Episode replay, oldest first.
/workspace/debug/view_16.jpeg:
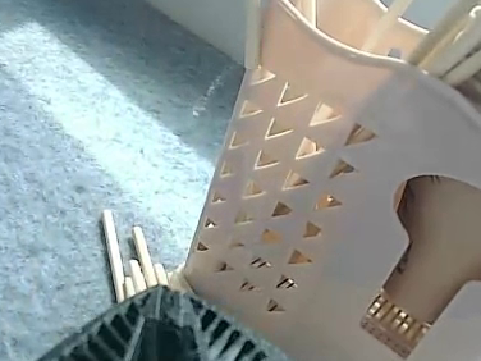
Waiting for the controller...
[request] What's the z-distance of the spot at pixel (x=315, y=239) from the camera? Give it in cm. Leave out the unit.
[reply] 23.9
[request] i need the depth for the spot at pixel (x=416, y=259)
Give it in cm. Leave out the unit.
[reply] 22.2
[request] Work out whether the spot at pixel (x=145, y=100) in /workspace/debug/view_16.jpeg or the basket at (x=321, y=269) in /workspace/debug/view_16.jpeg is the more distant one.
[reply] spot at pixel (x=145, y=100) in /workspace/debug/view_16.jpeg
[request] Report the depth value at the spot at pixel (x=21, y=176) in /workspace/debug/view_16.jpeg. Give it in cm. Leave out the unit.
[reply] 33.4
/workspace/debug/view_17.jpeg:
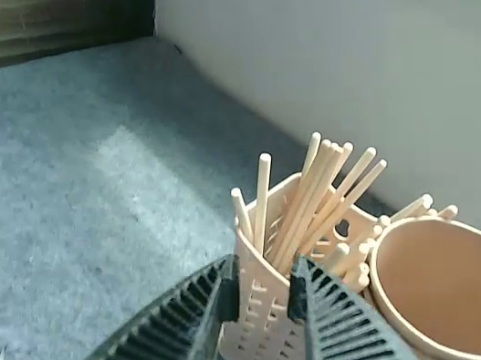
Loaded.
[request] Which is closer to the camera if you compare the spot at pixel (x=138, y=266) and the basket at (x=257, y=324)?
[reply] basket at (x=257, y=324)
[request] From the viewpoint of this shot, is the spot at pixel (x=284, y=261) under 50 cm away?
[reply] yep
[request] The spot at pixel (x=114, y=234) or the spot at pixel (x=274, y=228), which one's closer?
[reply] spot at pixel (x=274, y=228)
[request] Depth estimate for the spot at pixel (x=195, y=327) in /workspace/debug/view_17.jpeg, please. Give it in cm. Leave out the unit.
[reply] 9.6
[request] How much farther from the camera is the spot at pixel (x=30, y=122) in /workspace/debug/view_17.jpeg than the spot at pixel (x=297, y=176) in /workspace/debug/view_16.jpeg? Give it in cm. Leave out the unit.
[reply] 26.8
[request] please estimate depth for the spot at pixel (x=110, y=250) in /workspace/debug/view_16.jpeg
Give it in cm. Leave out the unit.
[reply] 30.3
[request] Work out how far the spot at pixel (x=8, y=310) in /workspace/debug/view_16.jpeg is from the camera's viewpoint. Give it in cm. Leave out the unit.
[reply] 25.5
